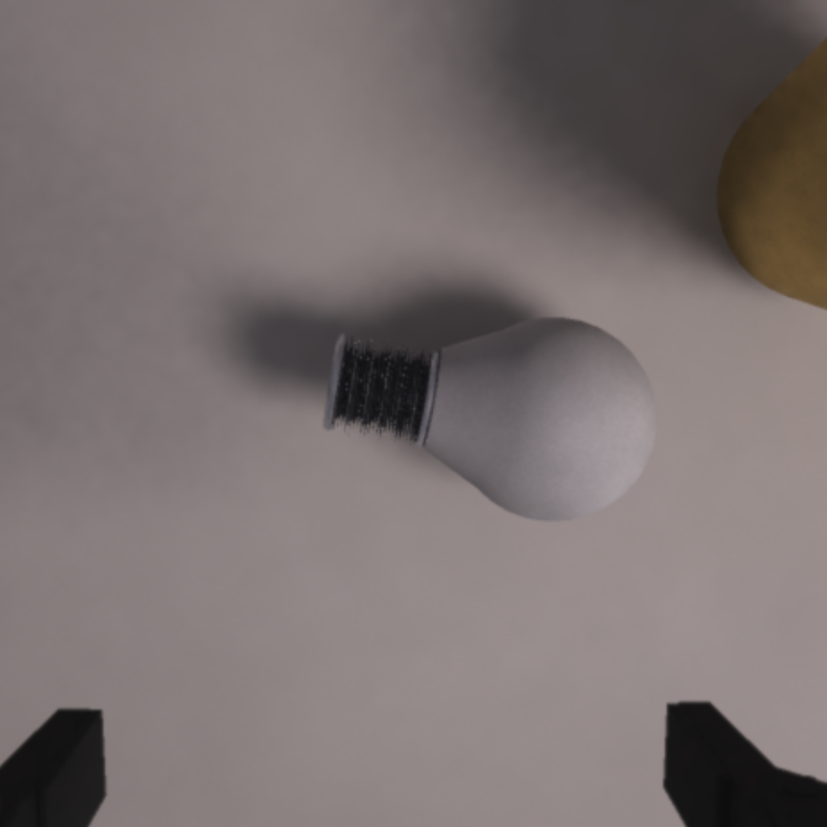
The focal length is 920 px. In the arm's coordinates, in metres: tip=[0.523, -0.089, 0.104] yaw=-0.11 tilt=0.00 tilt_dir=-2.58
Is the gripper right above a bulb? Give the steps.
Bulb: pixel (512, 412)
Where the gripper would land: (387, 540)
Gap right in the image ≈ 0.029 m
Gap up in the image ≈ 0.043 m
Image right, in the arm's axes = (cos(yaw), sin(yaw)) = (cos(-0.11), sin(-0.11)) = (0.994, -0.110)
Image up, in the arm's axes = (-sin(yaw), cos(yaw)) = (0.110, 0.994)
Move = gap right * image right + gap up * image up = 0.029 * (0.994, -0.110) + 0.043 * (0.110, 0.994) = (0.034, 0.040) m
Target = tip + move = (0.523, -0.089) + (0.034, 0.040) = (0.557, -0.049) m
Distance to move = sqrt(0.034^2 + 0.040^2) = 0.052 m
Lined up (within 0.02 m)? 0.052 >= 0.02, so no
